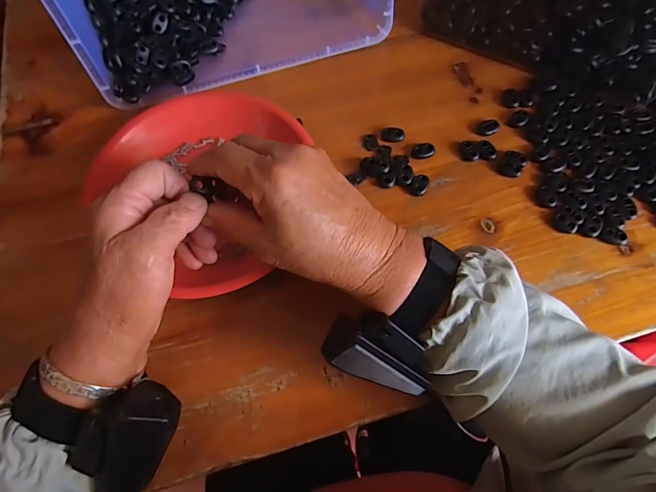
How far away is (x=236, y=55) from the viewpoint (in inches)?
16.98

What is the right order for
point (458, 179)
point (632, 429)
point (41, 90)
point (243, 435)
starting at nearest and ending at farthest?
point (632, 429) → point (243, 435) → point (458, 179) → point (41, 90)

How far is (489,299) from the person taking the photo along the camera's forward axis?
238 mm

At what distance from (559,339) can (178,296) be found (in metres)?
0.257

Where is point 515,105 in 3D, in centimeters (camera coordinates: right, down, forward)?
(18.7, -14.0, 39.1)

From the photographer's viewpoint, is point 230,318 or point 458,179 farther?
point 458,179

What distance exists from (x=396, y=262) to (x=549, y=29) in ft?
1.103

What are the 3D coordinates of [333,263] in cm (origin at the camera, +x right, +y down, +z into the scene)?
(0.4, 1.0, 23.8)

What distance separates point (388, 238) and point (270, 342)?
0.448 feet

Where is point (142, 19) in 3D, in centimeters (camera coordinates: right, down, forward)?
(-18.2, -22.3, 40.2)

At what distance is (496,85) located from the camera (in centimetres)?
40.3

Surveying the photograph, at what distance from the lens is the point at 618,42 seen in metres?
0.386

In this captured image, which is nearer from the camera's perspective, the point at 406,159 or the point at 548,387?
the point at 548,387

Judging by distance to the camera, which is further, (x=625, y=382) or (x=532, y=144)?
(x=532, y=144)

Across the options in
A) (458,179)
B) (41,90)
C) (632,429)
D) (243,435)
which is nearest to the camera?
(632,429)

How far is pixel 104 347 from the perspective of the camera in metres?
0.228

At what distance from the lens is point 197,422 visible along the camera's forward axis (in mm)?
298

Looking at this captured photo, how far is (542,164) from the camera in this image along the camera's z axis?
0.364 metres

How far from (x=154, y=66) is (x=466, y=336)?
1.256 feet

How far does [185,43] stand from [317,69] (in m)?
0.138

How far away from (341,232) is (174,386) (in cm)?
17.9

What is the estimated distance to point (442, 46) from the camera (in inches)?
16.92

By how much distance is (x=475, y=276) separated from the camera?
0.250 metres
